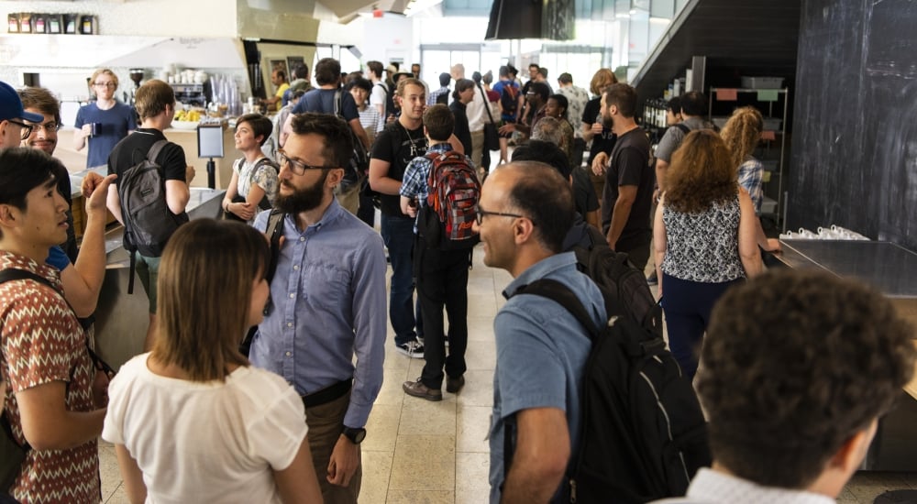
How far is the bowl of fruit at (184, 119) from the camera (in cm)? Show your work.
Edge pixels: (172, 120), (200, 120)
Actual span ~ 35.9 cm
Span in pixels = 200 - 172 = 28 px
Focal length ~ 840 px
Distance = focal length * actual span / span in pixels = 840 * 35.9 / 28 = 1077.0 cm
